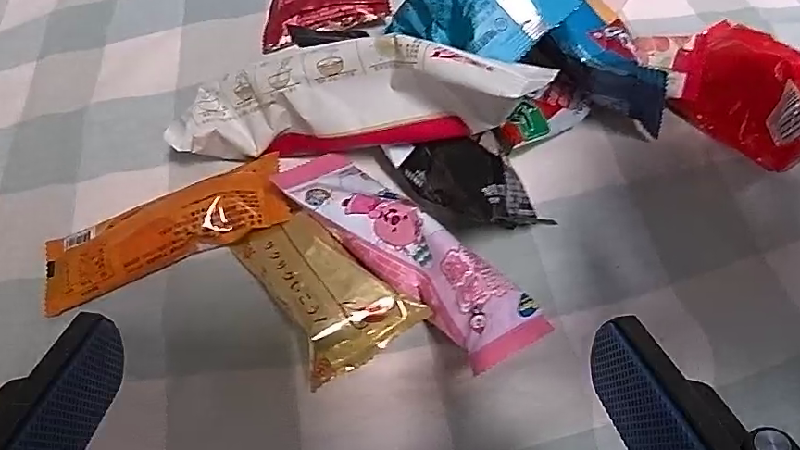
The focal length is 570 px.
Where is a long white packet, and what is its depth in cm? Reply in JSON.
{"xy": [337, 98], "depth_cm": 29.4}
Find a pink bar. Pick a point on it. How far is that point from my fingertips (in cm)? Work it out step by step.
Where the fingertips would meet: pixel (363, 308), depth ≈ 13.1 cm
Pink bar: pixel (420, 265), depth ≈ 26.8 cm
Ahead = object depth - fingertip depth = 26.8 - 13.1 = 13.7 cm
Right of the fingertips ≈ 2.7 cm
Down from the fingertips ≈ 1.5 cm
Total distance = √(ahead² + right² + down²) = √(13.7² + 2.7² + 1.5²) = 14.0 cm
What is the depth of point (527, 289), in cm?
27.1
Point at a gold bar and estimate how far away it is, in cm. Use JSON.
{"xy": [328, 302], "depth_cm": 25.5}
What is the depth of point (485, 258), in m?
0.283
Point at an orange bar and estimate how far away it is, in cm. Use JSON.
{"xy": [166, 242], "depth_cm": 28.6}
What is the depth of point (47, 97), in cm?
38.4
